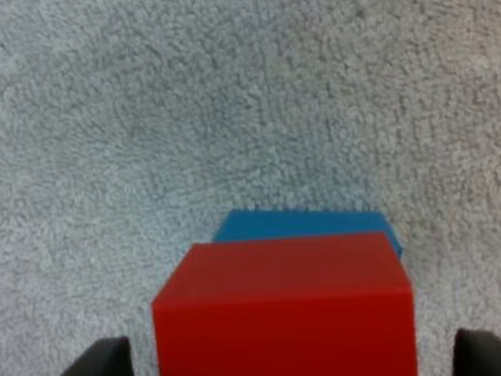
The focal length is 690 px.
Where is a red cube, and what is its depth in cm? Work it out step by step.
Position in the image: (286, 350)
Opposite edges: (159, 360), (413, 344)
Span in the image = sqrt((413 - 159)^2 + (360 - 344)^2) = 255 px
Actual span: about 3.6 cm
Distance from the camera = focal length * actual span / span in the image = 690 * 3.6 / 255 = 9.7 cm
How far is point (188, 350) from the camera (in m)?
0.099
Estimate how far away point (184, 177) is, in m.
0.181
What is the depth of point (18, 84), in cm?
17.7
